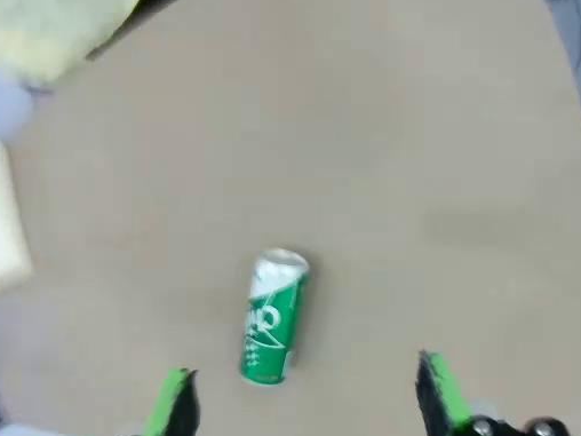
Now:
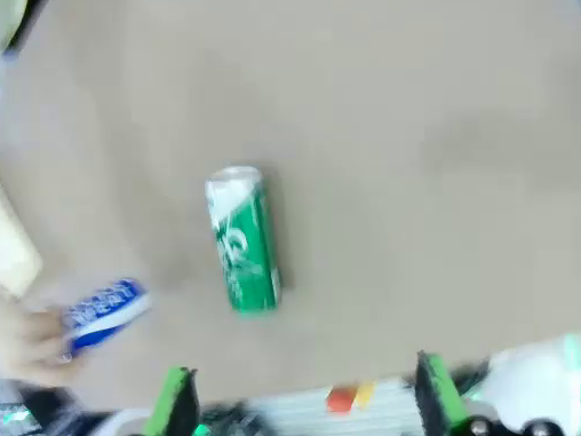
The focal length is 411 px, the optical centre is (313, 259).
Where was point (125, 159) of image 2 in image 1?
[170, 203]
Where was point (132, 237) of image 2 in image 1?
[146, 276]
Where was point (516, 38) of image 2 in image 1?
[559, 221]
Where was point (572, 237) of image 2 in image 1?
[552, 375]
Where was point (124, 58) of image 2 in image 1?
[209, 109]
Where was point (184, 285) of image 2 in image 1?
[188, 338]
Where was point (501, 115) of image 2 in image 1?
[529, 275]
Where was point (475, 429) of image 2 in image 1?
on the gripper
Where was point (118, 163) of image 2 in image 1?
[161, 203]
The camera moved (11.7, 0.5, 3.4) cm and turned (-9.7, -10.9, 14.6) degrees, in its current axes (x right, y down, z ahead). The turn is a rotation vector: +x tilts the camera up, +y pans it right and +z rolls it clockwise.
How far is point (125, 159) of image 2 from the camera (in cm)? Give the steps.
In image 1: (170, 203)
Lens distortion: too large to triangulate
Estimated depth ≈ 43.0 cm
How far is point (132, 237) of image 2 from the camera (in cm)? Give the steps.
In image 1: (146, 276)
Lens distortion: too large to triangulate
Estimated depth ≈ 48.9 cm
